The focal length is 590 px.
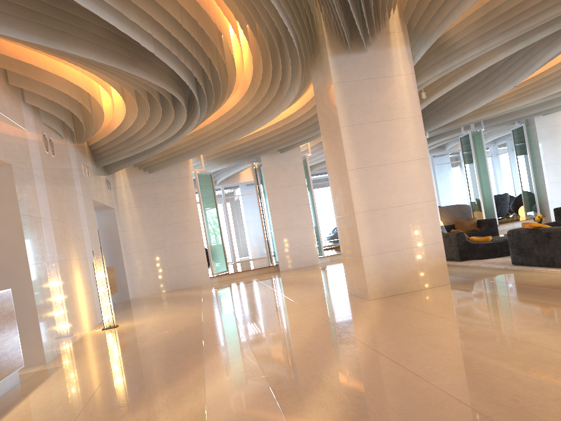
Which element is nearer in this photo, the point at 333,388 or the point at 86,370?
the point at 333,388

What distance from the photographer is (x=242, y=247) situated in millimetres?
25369

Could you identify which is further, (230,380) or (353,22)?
(353,22)

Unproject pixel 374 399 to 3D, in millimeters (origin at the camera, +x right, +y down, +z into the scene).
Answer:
(609, 1223, 3757)

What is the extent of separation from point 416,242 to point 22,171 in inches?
218

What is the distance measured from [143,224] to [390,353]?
13.7 m

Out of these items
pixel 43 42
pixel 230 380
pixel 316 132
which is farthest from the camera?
pixel 316 132

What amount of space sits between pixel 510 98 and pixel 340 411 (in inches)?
569

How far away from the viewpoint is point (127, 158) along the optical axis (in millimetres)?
15459

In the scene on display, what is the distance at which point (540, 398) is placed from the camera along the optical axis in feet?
10.5

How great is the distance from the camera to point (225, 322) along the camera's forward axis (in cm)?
871

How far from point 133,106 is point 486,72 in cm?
761

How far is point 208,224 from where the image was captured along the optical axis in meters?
18.2

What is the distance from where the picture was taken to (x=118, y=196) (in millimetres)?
17581

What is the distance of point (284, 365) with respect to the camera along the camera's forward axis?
17.1ft

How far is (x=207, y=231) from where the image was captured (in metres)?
18.0

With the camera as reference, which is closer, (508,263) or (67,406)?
(67,406)

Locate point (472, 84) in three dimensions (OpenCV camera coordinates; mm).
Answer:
(4562, -3008, 13927)

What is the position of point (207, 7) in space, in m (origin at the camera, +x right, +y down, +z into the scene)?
(-0.88, -2.46, 7.32)

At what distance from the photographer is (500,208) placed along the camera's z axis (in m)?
22.5

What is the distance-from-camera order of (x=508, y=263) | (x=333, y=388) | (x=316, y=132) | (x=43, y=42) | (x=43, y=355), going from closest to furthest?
(x=333, y=388) < (x=43, y=42) < (x=43, y=355) < (x=508, y=263) < (x=316, y=132)

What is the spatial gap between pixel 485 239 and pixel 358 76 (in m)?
4.63

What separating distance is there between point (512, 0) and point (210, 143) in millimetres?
8528
